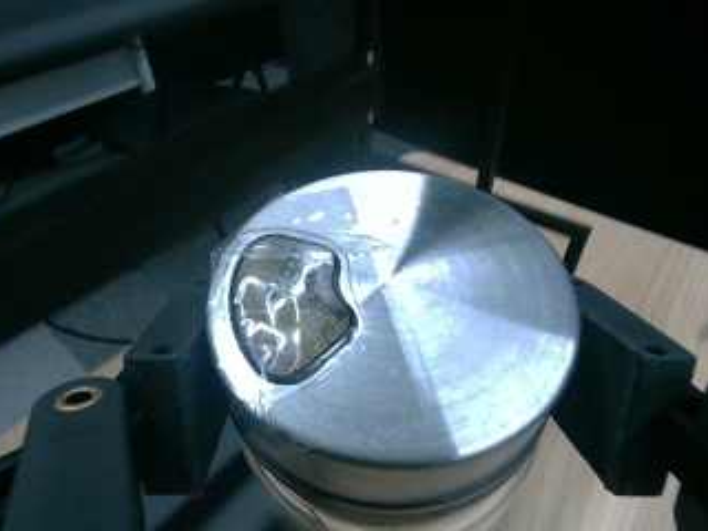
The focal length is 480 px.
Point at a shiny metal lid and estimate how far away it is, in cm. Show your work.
Pixel: (394, 310)
Edge pixels: (209, 328), (574, 349)
Span in the image = sqrt((574 - 209)^2 + (349 - 328)^2) = 366 px
Real span ≈ 5.7 cm
Depth = focal length * real span / span in the image = 480 * 5.7 / 366 = 7.5 cm
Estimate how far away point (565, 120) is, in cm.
117.0
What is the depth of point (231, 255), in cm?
8.7
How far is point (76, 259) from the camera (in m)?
0.324
